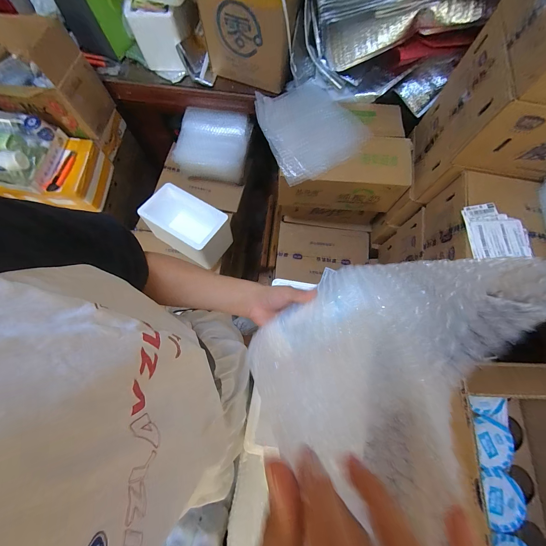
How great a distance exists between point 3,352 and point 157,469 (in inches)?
6.98

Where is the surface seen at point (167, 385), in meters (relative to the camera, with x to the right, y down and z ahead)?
(-0.116, 0.124, 0.276)

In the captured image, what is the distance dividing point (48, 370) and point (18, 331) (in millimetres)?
33

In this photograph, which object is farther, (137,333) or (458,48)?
(458,48)

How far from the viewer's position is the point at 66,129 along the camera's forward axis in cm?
84.4

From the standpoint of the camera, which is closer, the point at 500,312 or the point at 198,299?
the point at 500,312

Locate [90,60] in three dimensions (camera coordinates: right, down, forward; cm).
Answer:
(-61.1, -71.4, 83.9)

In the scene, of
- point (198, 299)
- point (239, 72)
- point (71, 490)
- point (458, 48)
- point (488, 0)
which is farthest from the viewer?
point (239, 72)

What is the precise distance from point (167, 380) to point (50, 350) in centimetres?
12.6

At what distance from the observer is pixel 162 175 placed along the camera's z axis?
1076 mm

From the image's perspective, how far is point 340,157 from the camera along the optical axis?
73.8 centimetres

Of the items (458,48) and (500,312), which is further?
(458,48)

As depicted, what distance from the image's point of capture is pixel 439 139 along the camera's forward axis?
673 mm

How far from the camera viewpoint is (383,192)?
2.572ft

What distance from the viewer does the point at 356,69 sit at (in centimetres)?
78.5

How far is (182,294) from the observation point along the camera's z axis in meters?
0.399

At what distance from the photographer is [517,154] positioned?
54.2 cm

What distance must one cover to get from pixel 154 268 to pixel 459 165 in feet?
2.320

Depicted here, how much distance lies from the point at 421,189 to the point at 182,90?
870 mm

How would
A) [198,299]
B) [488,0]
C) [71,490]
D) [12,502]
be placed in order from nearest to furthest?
[12,502]
[71,490]
[198,299]
[488,0]

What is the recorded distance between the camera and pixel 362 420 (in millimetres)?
202

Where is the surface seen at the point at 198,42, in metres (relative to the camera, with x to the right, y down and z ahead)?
(-0.258, -0.797, 0.863)

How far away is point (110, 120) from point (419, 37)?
1029 mm
